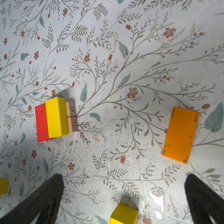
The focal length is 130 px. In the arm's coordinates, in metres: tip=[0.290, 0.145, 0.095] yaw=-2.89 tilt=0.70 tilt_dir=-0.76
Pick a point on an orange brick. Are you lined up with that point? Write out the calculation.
Orange brick: at (180, 134)
Where the gripper would land, going straight down: (148, 154)
Offset right in the image ≈ 0.042 m
Offset up in the image ≈ 0.027 m
Image right, in the arm's axes = (cos(yaw), sin(yaw)) = (cos(-2.89), sin(-2.89)) = (-0.969, -0.249)
Image up, in the arm's axes = (-sin(yaw), cos(yaw)) = (0.249, -0.969)
Move = offset right * image right + offset up * image up = 0.042 * (-0.969, -0.249) + 0.027 * (0.249, -0.969) = (-0.034, -0.037) m
New position = tip + move = (0.290, 0.145) + (-0.034, -0.037) = (0.256, 0.108) m
Distance to move = sqrt((-0.034)^2 + (-0.037)^2) = 0.050 m
Lined up (within 0.02 m)? 0.050 >= 0.02, so no
